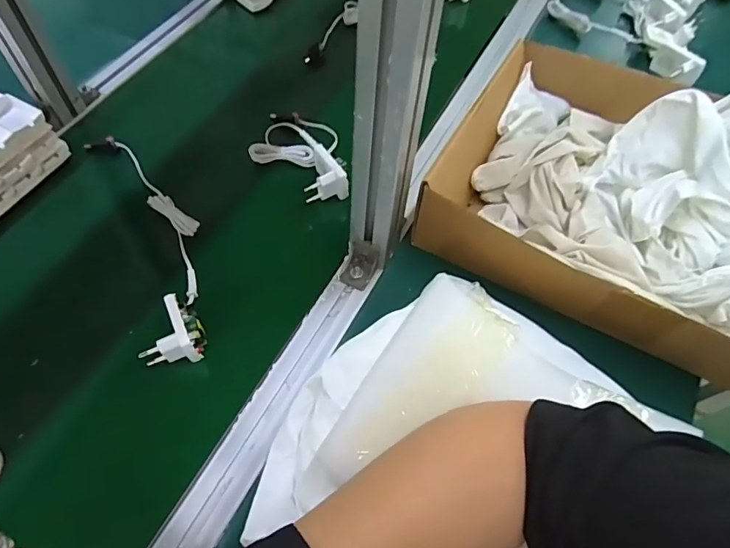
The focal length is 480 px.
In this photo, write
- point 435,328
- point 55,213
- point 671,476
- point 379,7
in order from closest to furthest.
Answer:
point 671,476 < point 379,7 < point 435,328 < point 55,213

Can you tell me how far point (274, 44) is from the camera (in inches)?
31.85

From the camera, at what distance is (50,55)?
0.55 m

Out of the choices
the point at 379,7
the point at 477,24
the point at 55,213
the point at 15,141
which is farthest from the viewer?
the point at 477,24

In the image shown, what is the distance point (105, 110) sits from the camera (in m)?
0.62

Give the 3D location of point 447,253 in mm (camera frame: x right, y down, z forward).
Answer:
(79, -19, 480)

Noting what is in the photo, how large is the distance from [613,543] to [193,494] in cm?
29.1

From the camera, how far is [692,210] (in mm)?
449

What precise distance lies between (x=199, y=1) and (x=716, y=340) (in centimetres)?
83.0

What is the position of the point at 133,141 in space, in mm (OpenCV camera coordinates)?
(-324, -184, 652)

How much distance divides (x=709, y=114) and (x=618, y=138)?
0.08 metres

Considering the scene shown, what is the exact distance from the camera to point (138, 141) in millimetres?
656

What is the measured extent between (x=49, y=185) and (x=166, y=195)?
0.545 ft

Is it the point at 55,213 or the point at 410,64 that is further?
the point at 55,213

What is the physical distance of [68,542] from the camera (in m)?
0.42

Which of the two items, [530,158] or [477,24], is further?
[477,24]

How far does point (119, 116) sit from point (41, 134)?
0.447 ft

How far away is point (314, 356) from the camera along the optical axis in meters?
0.44

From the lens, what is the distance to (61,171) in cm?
56.9

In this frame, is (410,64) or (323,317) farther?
(323,317)

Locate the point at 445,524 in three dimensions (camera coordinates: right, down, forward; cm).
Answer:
(4.1, 13.0, 24.4)

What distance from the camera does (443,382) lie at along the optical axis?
36.4 centimetres

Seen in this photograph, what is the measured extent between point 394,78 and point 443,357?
0.657 feet
